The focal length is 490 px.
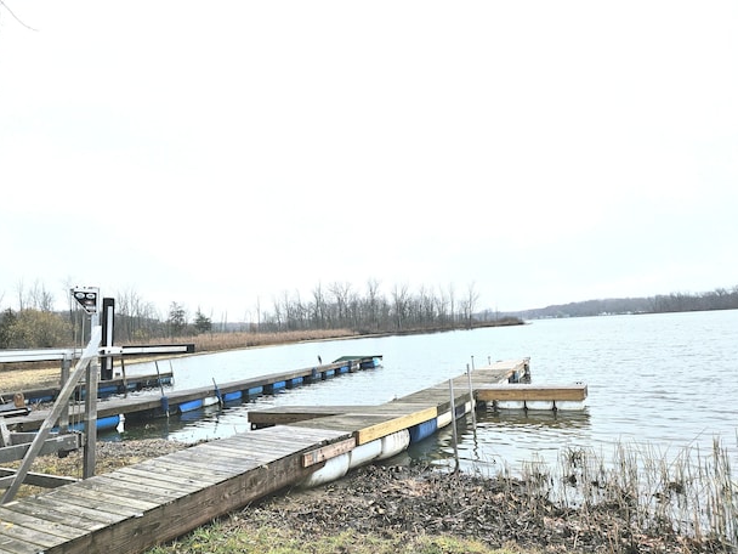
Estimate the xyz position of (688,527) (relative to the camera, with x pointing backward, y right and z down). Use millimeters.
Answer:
(-4995, 3259, 2560)

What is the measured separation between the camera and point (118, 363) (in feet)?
104

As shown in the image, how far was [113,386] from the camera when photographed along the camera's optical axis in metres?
19.8

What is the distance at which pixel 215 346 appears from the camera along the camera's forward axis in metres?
45.2

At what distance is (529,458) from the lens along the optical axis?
8565 mm

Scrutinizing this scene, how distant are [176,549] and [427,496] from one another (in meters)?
2.95

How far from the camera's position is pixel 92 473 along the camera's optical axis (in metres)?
5.16

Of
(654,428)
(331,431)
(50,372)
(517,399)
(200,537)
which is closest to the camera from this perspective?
(200,537)

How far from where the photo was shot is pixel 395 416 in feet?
29.1

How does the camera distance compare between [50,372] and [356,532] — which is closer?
[356,532]

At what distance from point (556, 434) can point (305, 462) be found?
22.1 feet

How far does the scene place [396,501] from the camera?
558 cm

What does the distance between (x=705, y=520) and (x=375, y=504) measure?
352cm

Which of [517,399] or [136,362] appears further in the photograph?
[136,362]

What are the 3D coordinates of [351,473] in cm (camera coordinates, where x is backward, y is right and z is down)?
(-715, -26, 289)

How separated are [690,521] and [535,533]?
1919mm

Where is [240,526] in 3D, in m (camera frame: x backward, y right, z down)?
(-4.45, -1.18, 2.29)

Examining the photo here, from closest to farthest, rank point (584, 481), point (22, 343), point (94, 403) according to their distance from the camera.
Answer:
point (94, 403) < point (584, 481) < point (22, 343)

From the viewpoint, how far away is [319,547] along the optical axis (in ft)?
13.2

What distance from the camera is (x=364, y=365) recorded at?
2946 cm

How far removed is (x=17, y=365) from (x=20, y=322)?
7154 millimetres

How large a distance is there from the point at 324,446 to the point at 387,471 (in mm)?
1332

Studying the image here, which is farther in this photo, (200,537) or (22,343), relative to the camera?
(22,343)
